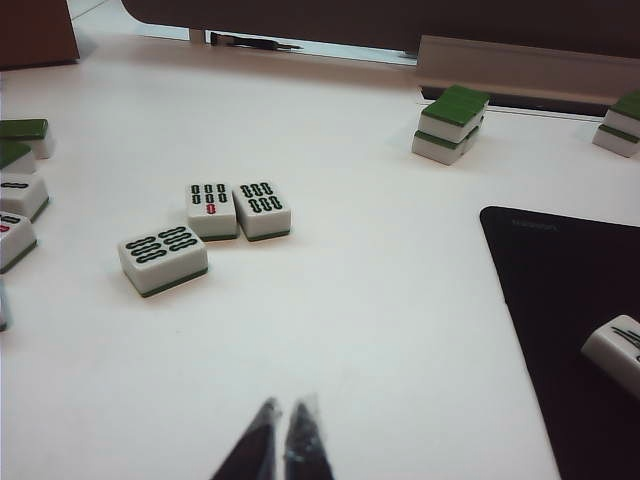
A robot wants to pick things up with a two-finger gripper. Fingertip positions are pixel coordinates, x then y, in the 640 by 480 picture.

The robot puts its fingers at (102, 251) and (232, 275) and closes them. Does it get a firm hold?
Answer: Yes

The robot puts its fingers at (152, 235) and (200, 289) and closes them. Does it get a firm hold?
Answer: Yes

